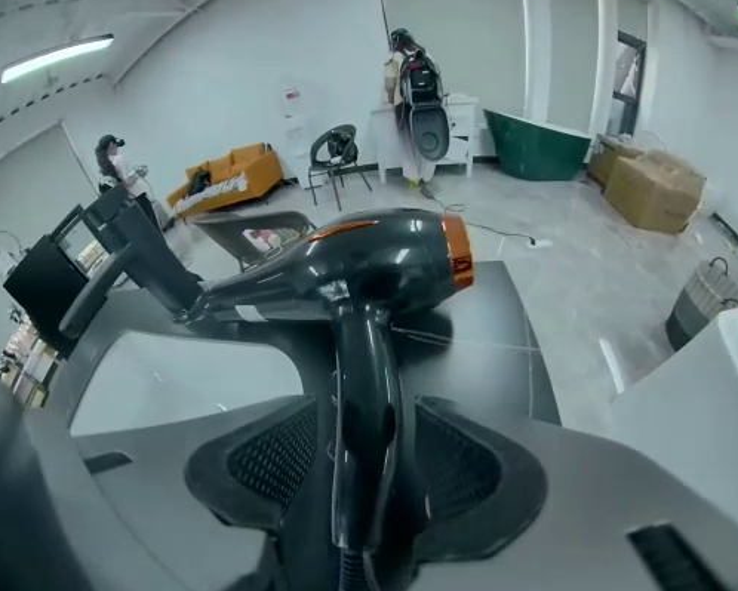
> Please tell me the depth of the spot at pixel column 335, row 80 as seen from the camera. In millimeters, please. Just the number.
1804
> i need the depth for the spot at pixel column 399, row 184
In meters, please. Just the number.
2.102
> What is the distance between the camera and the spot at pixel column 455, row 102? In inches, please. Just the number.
59.3
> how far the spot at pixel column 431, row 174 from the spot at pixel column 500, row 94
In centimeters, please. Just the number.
134.2
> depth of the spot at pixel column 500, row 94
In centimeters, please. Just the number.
167.8
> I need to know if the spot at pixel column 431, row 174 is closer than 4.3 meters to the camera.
yep
